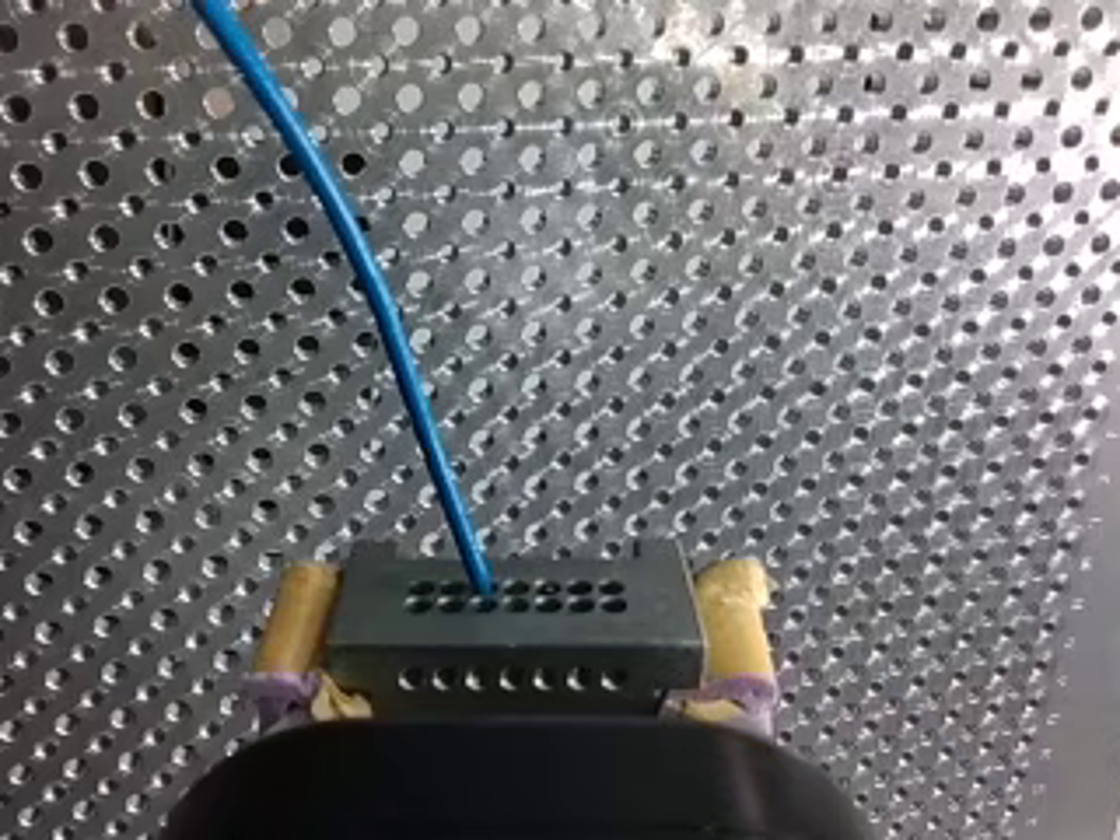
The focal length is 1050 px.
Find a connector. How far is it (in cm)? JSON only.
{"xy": [512, 652], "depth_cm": 11.4}
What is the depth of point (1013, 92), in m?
0.375
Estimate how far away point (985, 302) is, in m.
0.403
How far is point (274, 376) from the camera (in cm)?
36.5
